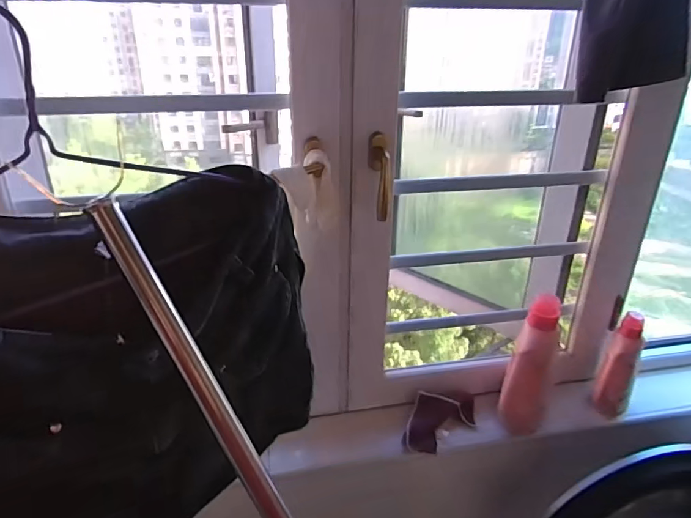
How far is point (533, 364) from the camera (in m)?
0.878
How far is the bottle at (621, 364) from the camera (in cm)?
93.2
